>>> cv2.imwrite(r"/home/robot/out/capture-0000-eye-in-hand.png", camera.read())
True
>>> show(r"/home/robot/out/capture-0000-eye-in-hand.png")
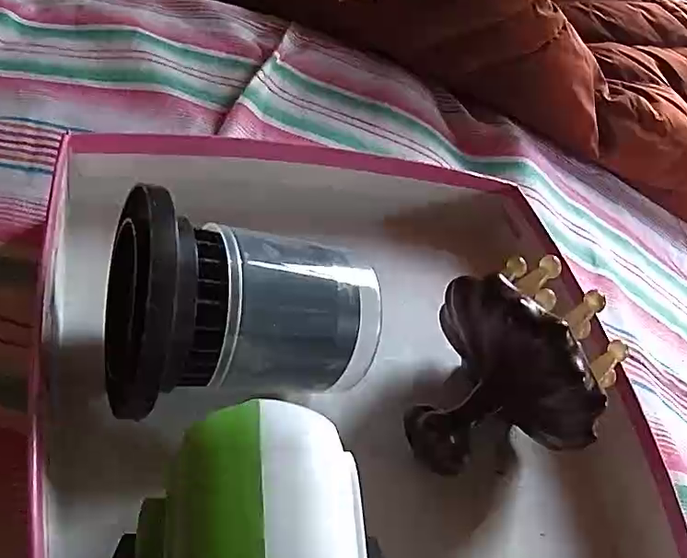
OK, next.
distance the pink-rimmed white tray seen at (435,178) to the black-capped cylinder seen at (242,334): 5 in
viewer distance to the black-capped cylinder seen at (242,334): 5 in
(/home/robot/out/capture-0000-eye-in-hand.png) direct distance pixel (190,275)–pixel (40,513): 2 in
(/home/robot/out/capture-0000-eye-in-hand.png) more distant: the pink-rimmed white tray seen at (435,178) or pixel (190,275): the pink-rimmed white tray seen at (435,178)
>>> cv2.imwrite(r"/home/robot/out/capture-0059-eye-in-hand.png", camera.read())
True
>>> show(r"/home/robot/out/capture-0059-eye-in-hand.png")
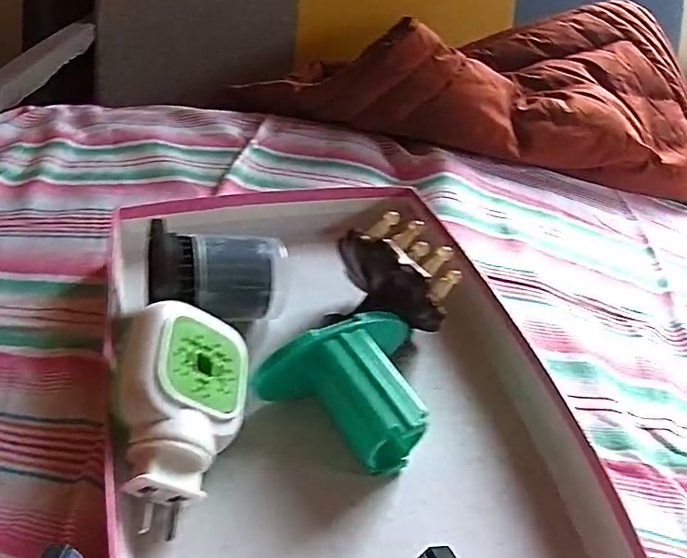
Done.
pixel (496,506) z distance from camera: 9 in
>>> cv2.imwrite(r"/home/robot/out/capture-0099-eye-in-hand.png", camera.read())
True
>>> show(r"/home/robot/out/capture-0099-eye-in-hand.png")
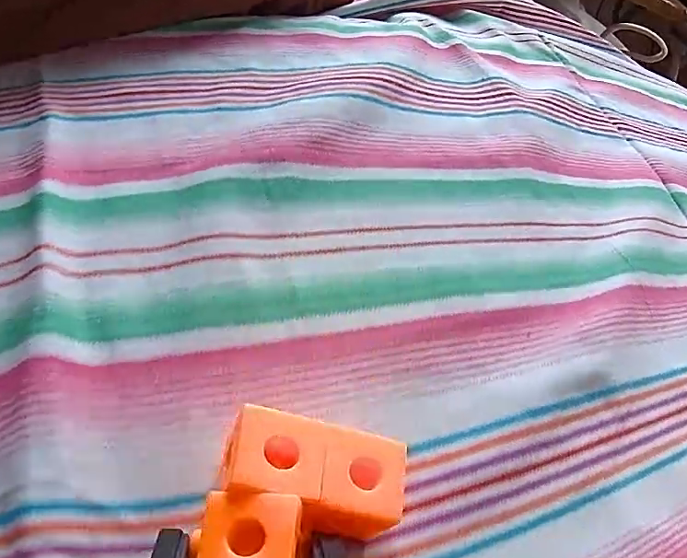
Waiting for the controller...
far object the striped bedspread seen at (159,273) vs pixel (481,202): pixel (481,202)
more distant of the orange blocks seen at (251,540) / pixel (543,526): pixel (543,526)
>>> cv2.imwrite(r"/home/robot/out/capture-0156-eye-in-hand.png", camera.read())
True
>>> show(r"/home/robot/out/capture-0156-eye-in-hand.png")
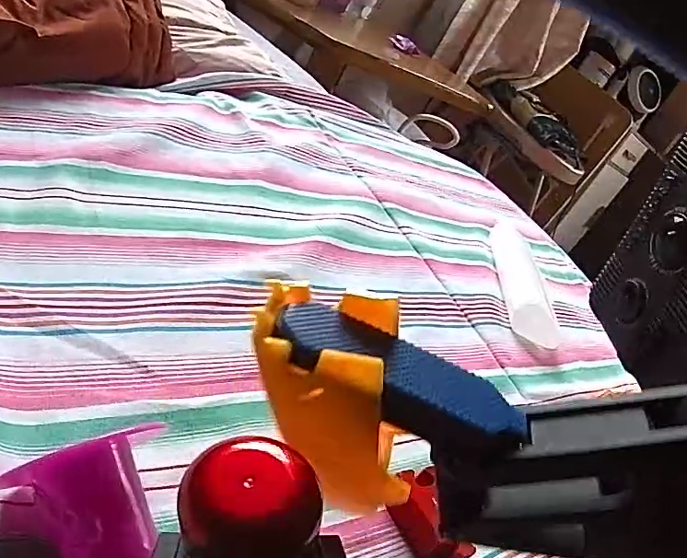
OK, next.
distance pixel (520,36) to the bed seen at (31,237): 67 in
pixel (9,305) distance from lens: 8 in
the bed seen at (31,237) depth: 10 in
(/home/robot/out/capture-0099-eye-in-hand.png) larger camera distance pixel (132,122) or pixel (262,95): pixel (262,95)
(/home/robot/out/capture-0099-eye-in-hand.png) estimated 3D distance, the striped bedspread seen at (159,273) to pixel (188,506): 3 in
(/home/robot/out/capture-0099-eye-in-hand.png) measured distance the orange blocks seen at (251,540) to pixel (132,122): 6 in
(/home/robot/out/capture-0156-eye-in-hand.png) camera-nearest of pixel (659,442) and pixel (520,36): pixel (659,442)
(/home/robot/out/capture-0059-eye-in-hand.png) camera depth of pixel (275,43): 38 in
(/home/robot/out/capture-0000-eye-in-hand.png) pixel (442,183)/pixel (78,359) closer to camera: pixel (78,359)
